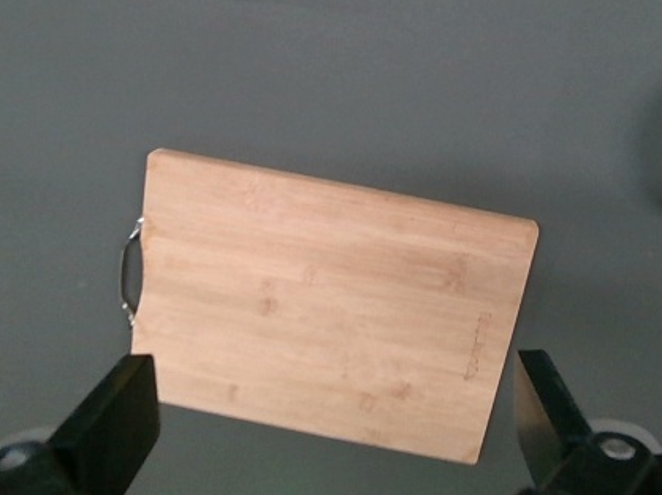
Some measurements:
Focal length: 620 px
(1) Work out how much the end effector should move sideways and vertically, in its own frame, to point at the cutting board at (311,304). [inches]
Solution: You'd move 1.9 inches to the left and 3.8 inches down.
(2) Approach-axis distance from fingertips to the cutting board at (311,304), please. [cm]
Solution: 36.3 centimetres.
